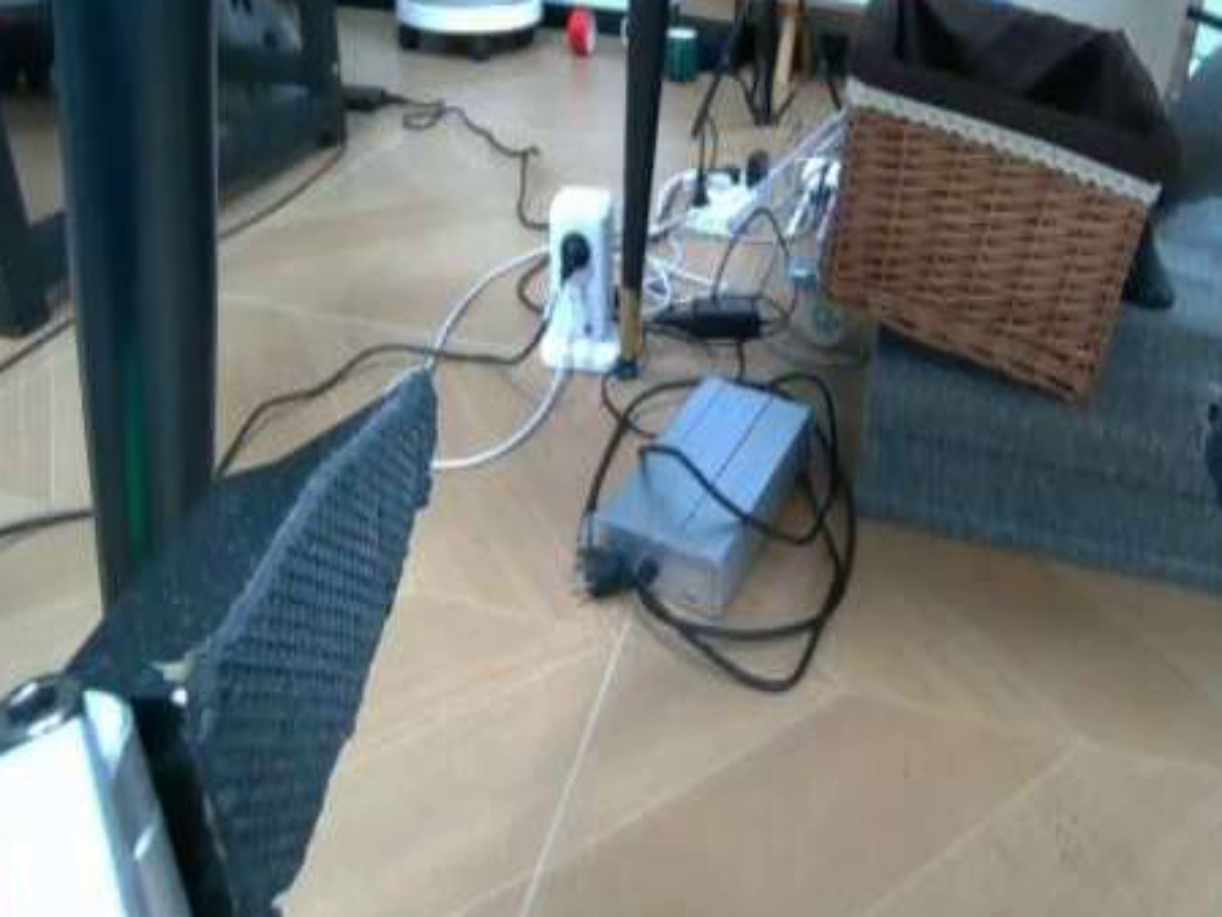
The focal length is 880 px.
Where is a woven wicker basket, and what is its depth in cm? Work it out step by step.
Position in the image: (986, 238)
Endpoints: (839, 202), (1119, 290)
Span in pixels = sqrt((1119 - 839)^2 + (290 - 202)^2) = 294 px
Real span: about 27.9 cm
Depth = focal length * real span / span in pixels = 880 * 27.9 / 294 = 83.5 cm
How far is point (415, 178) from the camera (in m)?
1.617
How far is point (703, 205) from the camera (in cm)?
150.1
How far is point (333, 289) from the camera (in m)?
1.260
